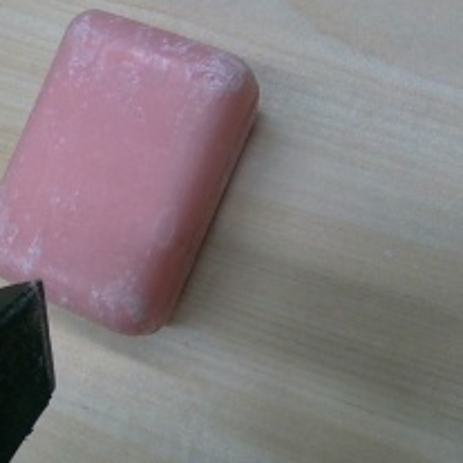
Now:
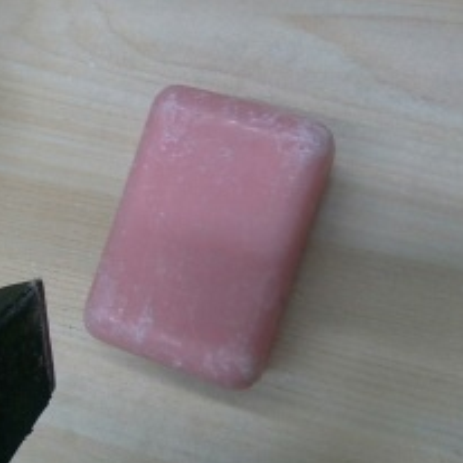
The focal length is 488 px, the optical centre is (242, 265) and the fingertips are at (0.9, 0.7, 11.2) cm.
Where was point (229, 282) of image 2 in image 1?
[123, 217]
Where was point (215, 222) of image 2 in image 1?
[115, 152]
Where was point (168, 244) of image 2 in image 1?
[65, 173]
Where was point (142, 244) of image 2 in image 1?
[38, 172]
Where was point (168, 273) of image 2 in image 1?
[62, 203]
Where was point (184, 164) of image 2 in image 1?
[90, 89]
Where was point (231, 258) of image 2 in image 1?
[127, 190]
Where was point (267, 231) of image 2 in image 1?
[167, 164]
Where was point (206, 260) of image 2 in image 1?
[102, 191]
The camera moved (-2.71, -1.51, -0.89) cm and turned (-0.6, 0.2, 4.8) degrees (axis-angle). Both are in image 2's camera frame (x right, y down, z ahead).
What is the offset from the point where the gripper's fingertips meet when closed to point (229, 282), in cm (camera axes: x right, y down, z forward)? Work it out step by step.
In image 1: (123, 217)
Lens distortion: small
Corrected for the turn = (123, 217) rotated by (0.6, -0.2, -4.8) degrees = (117, 222)
Shift in x = 117 − 229 = -112 px
Pixels from centre = 117 − 242 = -125 px
Depth = (focal length × move right − pixels from centre × move ahead) / shift = (488 × (-2.71) − (-125) × (-0.89)) / (-112) = (-1322.48 − 111.25) / (-112) = -1433.73 / (-112) = 12.8 cm
Right of the camera = (x − centre x) × depth / focal length = (229 − 242) × 12.8 / 488 = -0.3 cm
Down from the camera = (y − centre y) × depth / focal length = (282 − 265) × 12.8 / 488 = 0.4 cm
From the fingertips = (right, down, depth) − fingertips = (-0.3, 0.4, 12.8) − (0.9, 0.7, 11.2) = (-1.2, -0.3, 1.6) cm
If I closed now, would that point be between the fingertips? no
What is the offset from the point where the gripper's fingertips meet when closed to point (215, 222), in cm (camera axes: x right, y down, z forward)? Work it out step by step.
In image 1: (115, 152)
Lens distortion: small
Corrected for the turn = (115, 152) rotated by (0.6, -0.2, -4.8) degrees = (104, 158)
Shift in x = 104 − 215 = -111 px
Pixels from centre = 104 − 242 = -138 px
Depth = (focal length × move right − pixels from centre × move ahead) / shift = (488 × (-2.71) − (-138) × (-0.89)) / (-111) = (-1322.48 − 122.82) / (-111) = -1445.3 / (-111) = 13.0 cm
Right of the camera = (x − centre x) × depth / focal length = (215 − 242) × 13.0 / 488 = -0.7 cm
Down from the camera = (y − centre y) × depth / focal length = (222 − 265) × 13.0 / 488 = -1.1 cm
From the fingertips = (right, down, depth) − fingertips = (-0.7, -1.1, 13.0) − (0.9, 0.7, 11.2) = (-1.6, -1.8, 1.8) cm
If I closed now, would that point be between the fingertips? no
